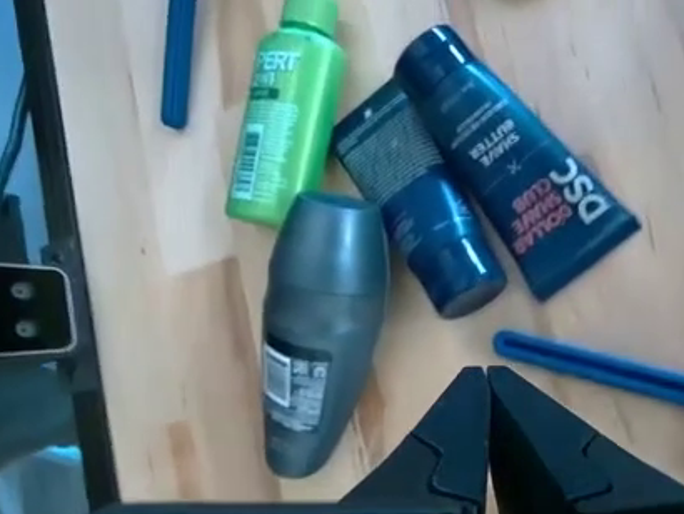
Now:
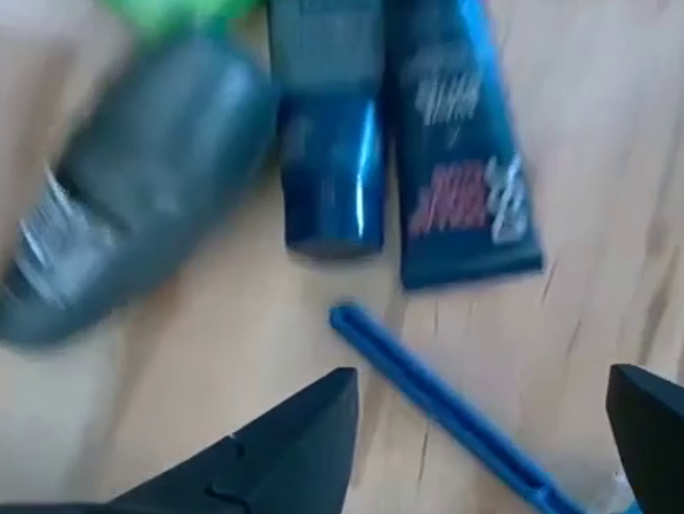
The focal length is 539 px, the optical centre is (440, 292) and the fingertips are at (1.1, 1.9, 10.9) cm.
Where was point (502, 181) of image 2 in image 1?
[569, 176]
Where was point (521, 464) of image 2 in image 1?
out of view
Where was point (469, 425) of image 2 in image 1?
[649, 378]
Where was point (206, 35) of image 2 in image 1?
[312, 200]
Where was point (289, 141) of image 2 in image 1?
[401, 238]
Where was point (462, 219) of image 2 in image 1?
[554, 223]
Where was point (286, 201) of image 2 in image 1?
[421, 281]
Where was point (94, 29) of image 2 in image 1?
[240, 239]
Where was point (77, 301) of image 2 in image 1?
[322, 423]
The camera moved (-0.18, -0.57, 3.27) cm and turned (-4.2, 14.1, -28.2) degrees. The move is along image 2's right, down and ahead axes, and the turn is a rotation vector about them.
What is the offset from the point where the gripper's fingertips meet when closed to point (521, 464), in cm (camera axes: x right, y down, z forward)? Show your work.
Same point in image 1: out of view, so can't triangulate
Estimated depth ≈ 16.3 cm
Right of the camera = (x - centre x) · depth / focal length = (521 - 440) · 16.3 / 539 = 2.4 cm
Down from the camera = (y - centre y) · depth / focal length = (464 - 292) · 16.3 / 539 = 5.2 cm
From the fingertips = (right, down, depth) - fingertips = (2.4, 5.2, 16.3) - (1.1, 1.9, 10.9) = (1.3, 3.3, 5.4) cm
Between the fingers? no
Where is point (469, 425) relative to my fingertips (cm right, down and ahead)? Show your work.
Same point in image 1: (649, 378)
Lens distortion: small
With the camera's turn undone = (649, 378) rotated by (4.2, -14.1, 28.2) degrees = (459, 388)
Parallax in y = 388 - 425 = -37 px
Pixels from centre = 388 - 292 = 96 px
Depth = (focal length · move down - pixels from centre · move ahead) / parallax = (539 · (-0.57) - 96 · 3.27) / (-37) = (-307.23 - 313.92) / (-37) = -621.15 / (-37) = 16.8 cm
Right of the camera = (x - centre x) · depth / focal length = (469 - 440) · 16.8 / 539 = 0.9 cm
Down from the camera = (y - centre y) · depth / focal length = (425 - 292) · 16.8 / 539 = 4.1 cm
From the fingertips = (right, down, depth) - fingertips = (0.9, 4.1, 16.8) - (1.1, 1.9, 10.9) = (-0.2, 2.2, 5.9) cm
Between the fingers? no
